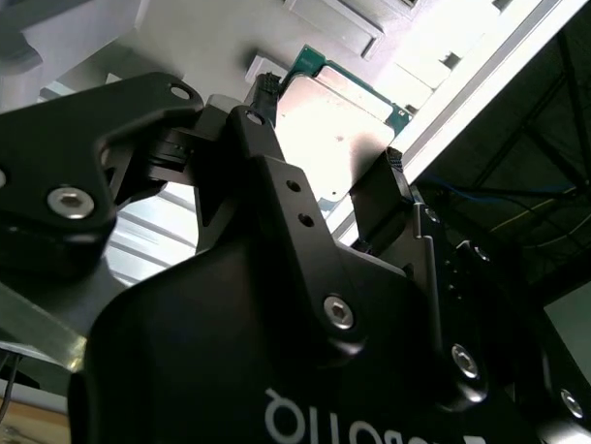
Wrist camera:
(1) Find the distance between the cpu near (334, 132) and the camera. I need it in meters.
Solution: Roughly 0.152 meters.
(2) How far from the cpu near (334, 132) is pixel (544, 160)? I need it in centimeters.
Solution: Roughly 131.5 centimeters.
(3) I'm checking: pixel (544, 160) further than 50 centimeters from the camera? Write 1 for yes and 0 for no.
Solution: 1
